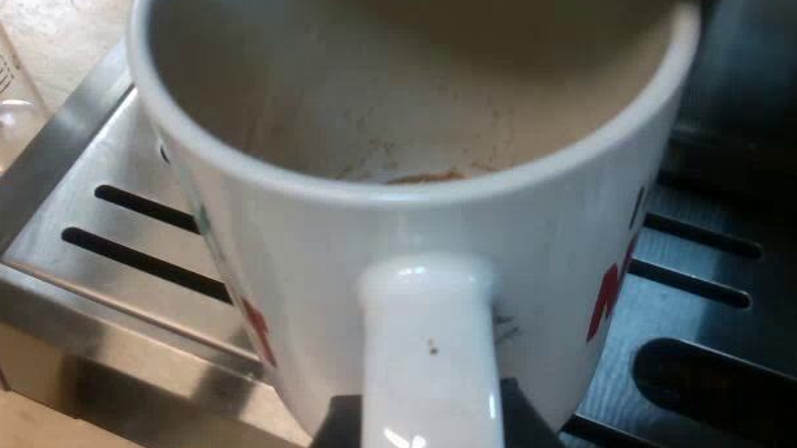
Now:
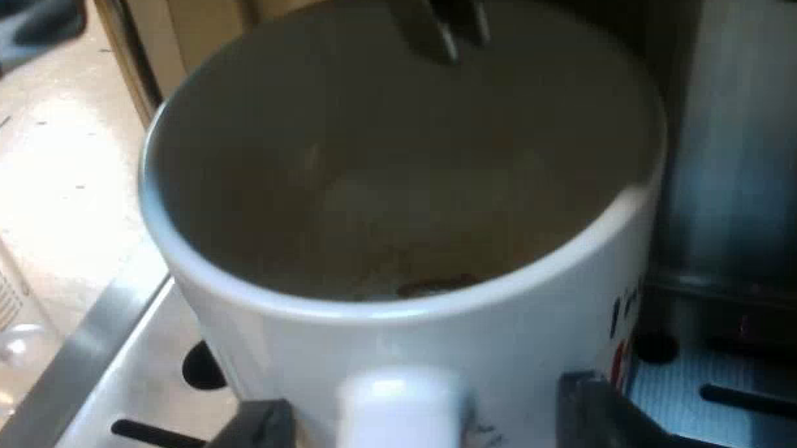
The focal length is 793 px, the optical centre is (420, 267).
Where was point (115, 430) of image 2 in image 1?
[97, 194]
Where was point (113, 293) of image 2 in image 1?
[97, 76]
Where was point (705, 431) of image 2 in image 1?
hidden
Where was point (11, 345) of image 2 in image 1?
[2, 117]
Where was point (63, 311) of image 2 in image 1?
[51, 90]
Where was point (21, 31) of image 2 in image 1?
out of view
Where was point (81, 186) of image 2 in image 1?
out of view
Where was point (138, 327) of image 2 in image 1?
[120, 106]
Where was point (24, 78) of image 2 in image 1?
out of view
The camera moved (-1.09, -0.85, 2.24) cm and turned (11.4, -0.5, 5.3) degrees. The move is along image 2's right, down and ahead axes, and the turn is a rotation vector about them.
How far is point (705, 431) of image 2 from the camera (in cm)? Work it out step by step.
In image 1: hidden, so can't triangulate
Depth ≈ 18.9 cm
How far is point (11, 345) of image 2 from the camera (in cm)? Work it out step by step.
In image 1: (2, 117)
Lens distortion: small
Without the rotation = (2, 117) rotated by (-11.4, 0.5, -5.3) degrees = (11, 315)
Disparity in y = 315 − 345 = -30 px
Pixels from centre = 315 − 267 = 48 px
Depth = (focal length × move down − pixels from centre × move ahead) / disparity = (793 × (-0.85) − 48 × 2.24) / (-30) = (-674.05 − 107.52) / (-30) = -781.57 / (-30) = 26.1 cm
